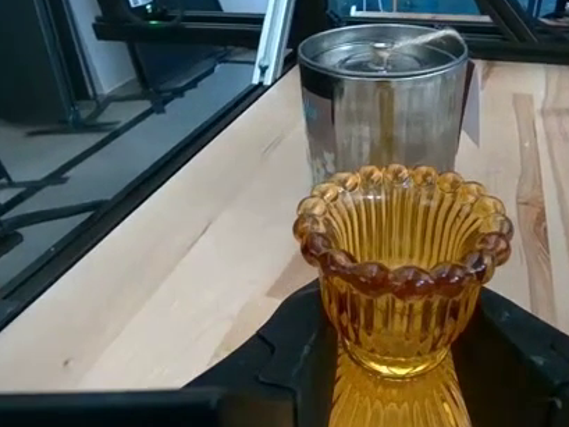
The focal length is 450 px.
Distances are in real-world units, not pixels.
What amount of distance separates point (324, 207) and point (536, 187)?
0.705 ft

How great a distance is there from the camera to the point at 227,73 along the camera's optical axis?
102.98 inches

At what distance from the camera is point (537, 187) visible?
251mm

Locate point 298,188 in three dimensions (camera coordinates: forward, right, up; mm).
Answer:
(279, 10, 15)

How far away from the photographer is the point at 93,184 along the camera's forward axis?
6.053ft

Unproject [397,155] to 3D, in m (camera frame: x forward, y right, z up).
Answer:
(0.190, 0.049, 0.025)

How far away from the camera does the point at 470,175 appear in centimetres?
26.9

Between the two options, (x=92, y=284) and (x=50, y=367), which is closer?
(x=50, y=367)

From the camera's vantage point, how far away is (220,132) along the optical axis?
0.352m

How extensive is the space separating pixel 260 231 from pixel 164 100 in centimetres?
228.4

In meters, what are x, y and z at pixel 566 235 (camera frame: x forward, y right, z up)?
(0.215, 0.146, -0.012)

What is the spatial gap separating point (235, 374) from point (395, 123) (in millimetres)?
143

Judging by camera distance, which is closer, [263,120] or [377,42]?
[377,42]

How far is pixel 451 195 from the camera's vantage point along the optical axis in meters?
0.091

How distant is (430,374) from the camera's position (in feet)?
0.285

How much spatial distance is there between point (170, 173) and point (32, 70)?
2175mm

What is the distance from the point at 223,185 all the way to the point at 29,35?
2154 millimetres

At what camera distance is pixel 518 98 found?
35.2 centimetres

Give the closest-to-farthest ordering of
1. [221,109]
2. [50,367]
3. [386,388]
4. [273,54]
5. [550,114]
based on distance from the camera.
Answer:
1. [386,388]
2. [50,367]
3. [550,114]
4. [221,109]
5. [273,54]

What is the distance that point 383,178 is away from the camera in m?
0.098

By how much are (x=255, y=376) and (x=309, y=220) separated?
34 mm

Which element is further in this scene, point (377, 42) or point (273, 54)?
point (273, 54)

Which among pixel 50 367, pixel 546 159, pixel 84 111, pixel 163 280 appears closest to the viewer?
pixel 50 367
